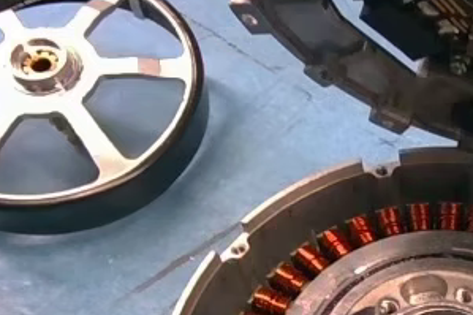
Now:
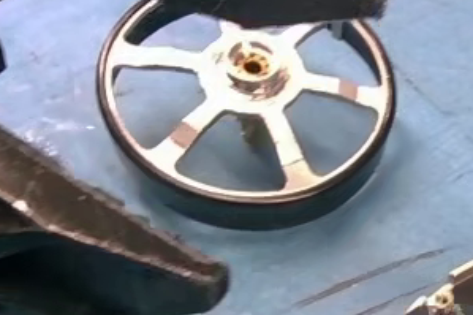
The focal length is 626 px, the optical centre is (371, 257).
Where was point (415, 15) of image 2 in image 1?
out of view
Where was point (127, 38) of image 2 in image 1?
out of view
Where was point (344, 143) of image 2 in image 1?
[168, 121]
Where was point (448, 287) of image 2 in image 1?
[244, 236]
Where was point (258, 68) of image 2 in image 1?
[48, 65]
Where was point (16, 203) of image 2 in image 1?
out of view
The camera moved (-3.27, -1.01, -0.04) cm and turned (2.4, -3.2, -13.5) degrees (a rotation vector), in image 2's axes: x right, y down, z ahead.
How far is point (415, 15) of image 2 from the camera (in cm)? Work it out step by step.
Same point in image 1: out of view, so can't triangulate
Estimated depth ≈ 25.4 cm
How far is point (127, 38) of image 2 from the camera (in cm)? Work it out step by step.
Same point in image 1: out of view, so can't triangulate
Estimated depth ≈ 18.1 cm
